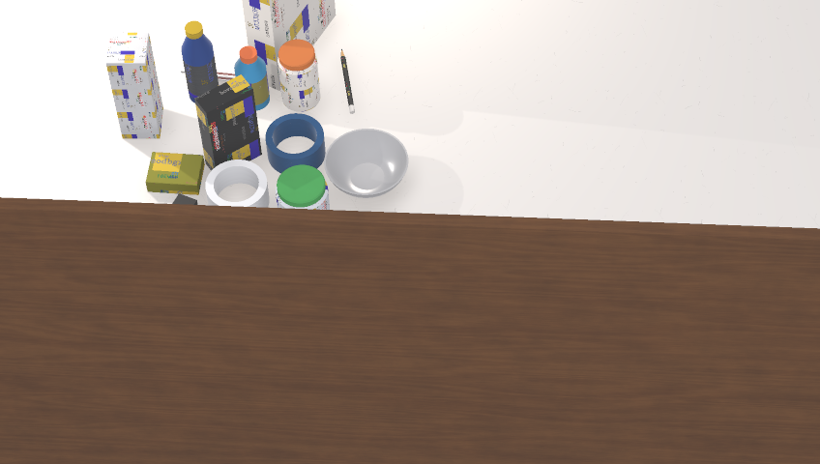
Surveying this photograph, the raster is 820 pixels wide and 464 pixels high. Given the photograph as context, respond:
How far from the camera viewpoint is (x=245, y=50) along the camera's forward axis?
350.7 cm

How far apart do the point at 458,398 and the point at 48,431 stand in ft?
2.283

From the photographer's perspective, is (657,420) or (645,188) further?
(645,188)

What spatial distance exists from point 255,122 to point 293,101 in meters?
0.124

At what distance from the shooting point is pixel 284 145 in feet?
11.623

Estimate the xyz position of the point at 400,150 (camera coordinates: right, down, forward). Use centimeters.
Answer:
(-1.6, -13.8, 348.4)

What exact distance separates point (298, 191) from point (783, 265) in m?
0.866

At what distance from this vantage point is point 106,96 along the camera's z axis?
361.8 cm

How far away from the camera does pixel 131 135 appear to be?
355.2 cm

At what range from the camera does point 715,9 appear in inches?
145.77

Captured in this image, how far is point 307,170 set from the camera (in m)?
3.388

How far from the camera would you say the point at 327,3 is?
3.658m

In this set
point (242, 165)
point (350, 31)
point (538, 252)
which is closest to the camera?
point (538, 252)

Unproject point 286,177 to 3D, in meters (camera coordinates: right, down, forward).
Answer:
(-0.203, -0.090, 3.381)

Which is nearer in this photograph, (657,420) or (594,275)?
(594,275)

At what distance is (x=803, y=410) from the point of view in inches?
125.19

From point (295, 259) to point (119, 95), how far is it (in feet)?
2.211
